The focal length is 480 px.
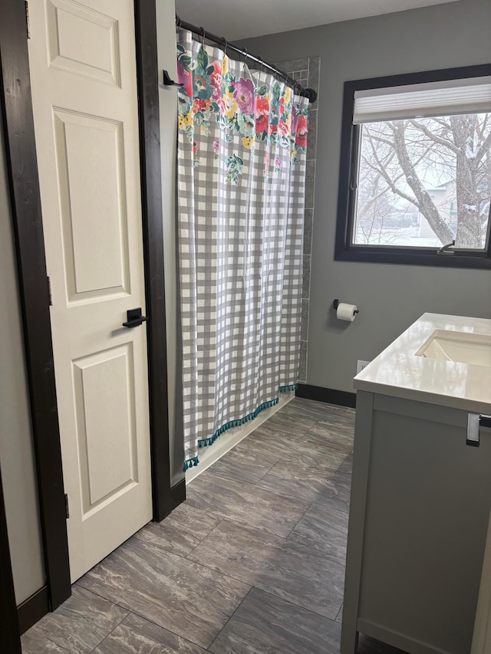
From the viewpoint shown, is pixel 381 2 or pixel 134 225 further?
pixel 381 2

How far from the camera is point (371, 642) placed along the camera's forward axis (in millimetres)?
1615

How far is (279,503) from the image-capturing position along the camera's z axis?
232 cm

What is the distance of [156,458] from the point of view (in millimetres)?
2096

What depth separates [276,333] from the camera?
10.1 ft

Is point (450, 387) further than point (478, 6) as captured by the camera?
No

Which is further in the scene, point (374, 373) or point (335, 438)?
point (335, 438)

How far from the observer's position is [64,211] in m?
1.57

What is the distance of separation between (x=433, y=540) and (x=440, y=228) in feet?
7.08

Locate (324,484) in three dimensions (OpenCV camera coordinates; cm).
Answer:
(41, 81, 248)

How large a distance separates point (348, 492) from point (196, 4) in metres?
2.80

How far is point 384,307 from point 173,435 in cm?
171

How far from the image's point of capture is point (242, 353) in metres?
2.72

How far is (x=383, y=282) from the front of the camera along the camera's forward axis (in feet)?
10.4

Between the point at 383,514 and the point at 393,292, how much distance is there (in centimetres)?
197

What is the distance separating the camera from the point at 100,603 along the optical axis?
170 cm

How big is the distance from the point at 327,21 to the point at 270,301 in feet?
5.87

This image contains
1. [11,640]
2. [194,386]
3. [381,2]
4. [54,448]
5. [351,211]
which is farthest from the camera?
[351,211]

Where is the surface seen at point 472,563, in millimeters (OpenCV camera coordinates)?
(620, 647, 1315)

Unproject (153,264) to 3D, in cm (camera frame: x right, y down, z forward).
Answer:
(-37, -26, 196)

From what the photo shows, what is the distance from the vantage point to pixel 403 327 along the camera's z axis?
3.17m

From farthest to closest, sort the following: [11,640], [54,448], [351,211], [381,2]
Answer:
[351,211] → [381,2] → [54,448] → [11,640]

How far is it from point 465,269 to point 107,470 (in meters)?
2.32
